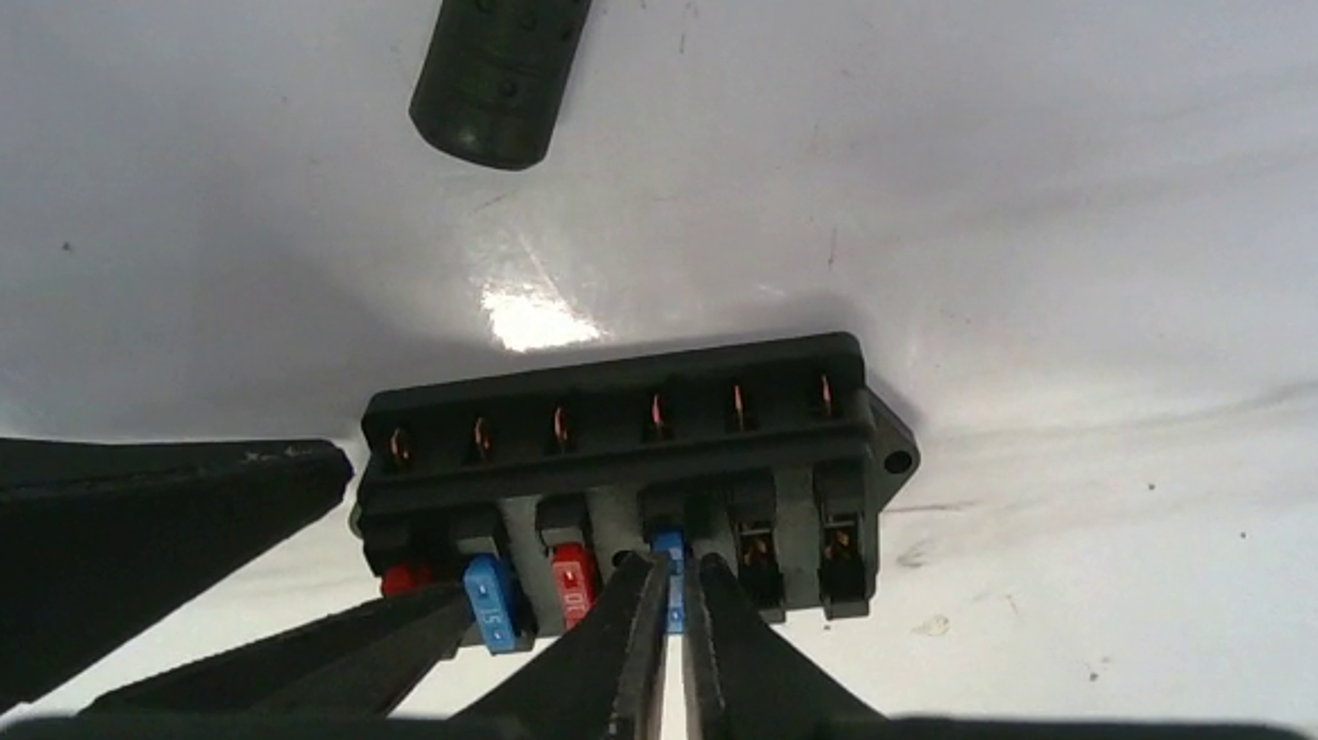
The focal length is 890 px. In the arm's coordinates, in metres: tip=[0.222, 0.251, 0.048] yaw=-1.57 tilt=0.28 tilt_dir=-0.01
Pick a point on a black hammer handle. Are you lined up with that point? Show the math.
Black hammer handle: pixel (511, 30)
Where the gripper would land: (657, 537)
Offset right in the image ≈ -0.018 m
Offset up in the image ≈ 0.080 m
Image right, in the arm's axes = (cos(yaw), sin(yaw)) = (cos(-1.57), sin(-1.57)) = (0.001, -1.000)
Image up, in the arm's axes = (-sin(yaw), cos(yaw)) = (1.000, 0.001)
Move = offset right × image right + offset up × image up = -0.018 × (0.001, -1.000) + 0.080 × (1.000, 0.001) = (0.080, 0.018) m
Goal = tip + move = (0.222, 0.251) + (0.080, 0.018) = (0.302, 0.269) m
Distance to move = √(0.080² + 0.018²) = 0.082 m
Lined up (within 0.02 m)? 0.082 ≥ 0.02, so no
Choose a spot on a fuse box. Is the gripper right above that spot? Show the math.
Fuse box: pixel (639, 447)
Where the gripper would land: (657, 537)
Offset right in the image ≈ -0.003 m
Offset up in the image ≈ 0.014 m
Image right, in the arm's axes = (cos(yaw), sin(yaw)) = (cos(-1.57), sin(-1.57)) = (0.001, -1.000)
Image up, in the arm's axes = (-sin(yaw), cos(yaw)) = (1.000, 0.001)
Move = offset right × image right + offset up × image up = -0.003 × (0.001, -1.000) + 0.014 × (1.000, 0.001) = (0.014, 0.003) m
Goal = tip + move = (0.222, 0.251) + (0.014, 0.003) = (0.236, 0.254) m
Distance to move = √(0.014² + 0.003²) = 0.014 m
Lined up (within 0.02 m)? 0.014 < 0.02, so yes
